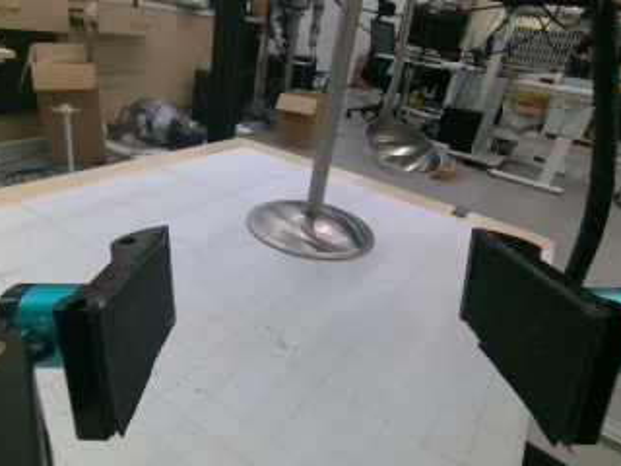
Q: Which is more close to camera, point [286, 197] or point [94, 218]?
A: point [94, 218]
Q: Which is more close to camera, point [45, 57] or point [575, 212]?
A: point [45, 57]
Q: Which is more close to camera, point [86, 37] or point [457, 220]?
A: point [457, 220]
